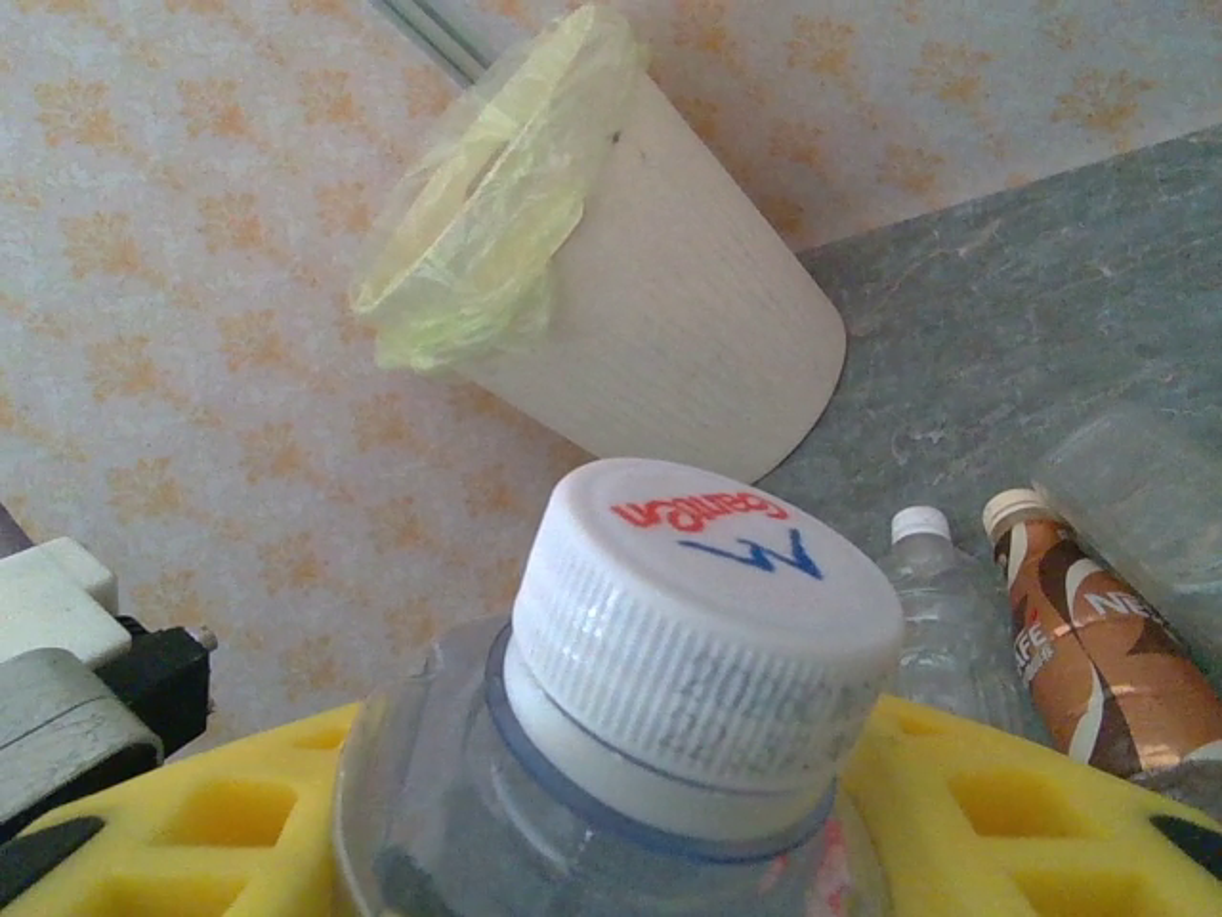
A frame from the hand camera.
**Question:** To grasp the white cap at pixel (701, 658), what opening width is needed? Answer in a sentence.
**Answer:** The real-world width of the white cap at pixel (701, 658) is close to 1.2 in.

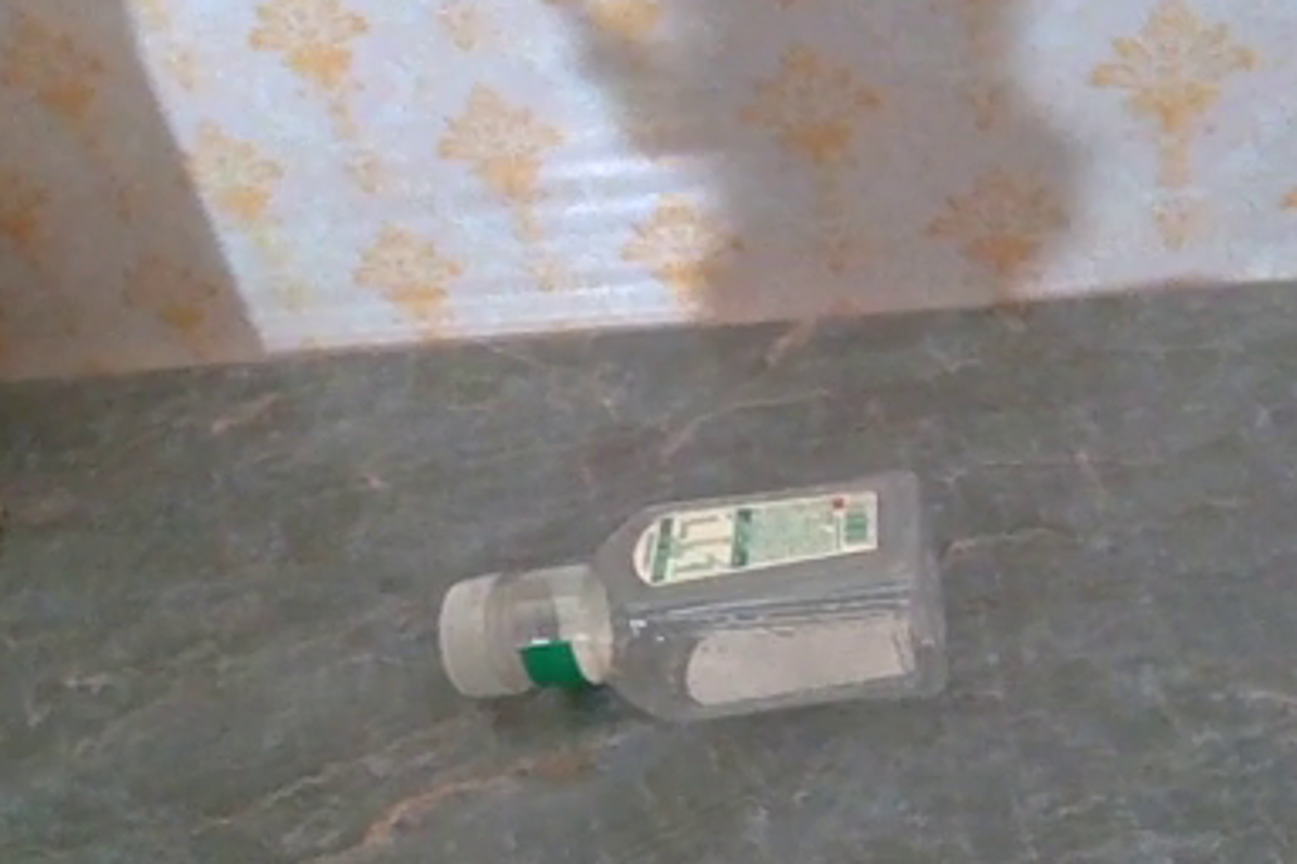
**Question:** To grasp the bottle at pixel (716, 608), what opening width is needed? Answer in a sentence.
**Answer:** The real-world width of the bottle at pixel (716, 608) is close to 2.8 in.

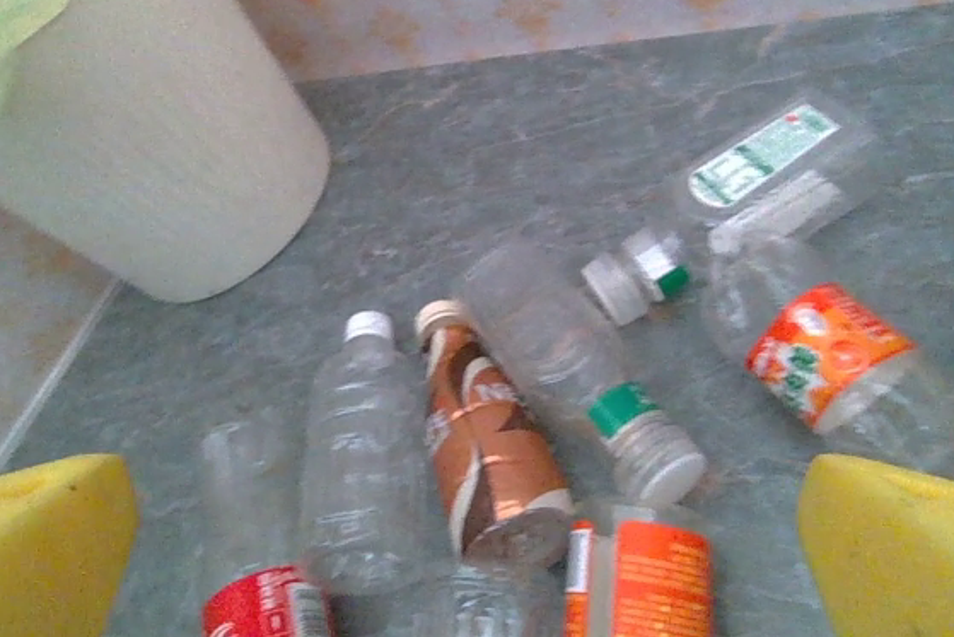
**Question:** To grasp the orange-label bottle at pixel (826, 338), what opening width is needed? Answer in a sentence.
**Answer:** The real-world width of the orange-label bottle at pixel (826, 338) is close to 2.1 in.

